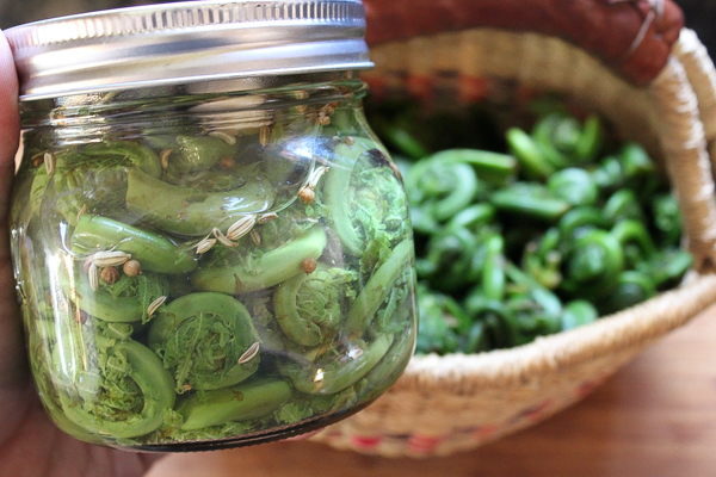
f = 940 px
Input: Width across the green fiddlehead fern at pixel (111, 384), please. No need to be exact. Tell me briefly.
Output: Best guess: 26 millimeters.
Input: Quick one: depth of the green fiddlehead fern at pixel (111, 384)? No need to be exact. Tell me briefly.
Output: It's 191 millimeters away.
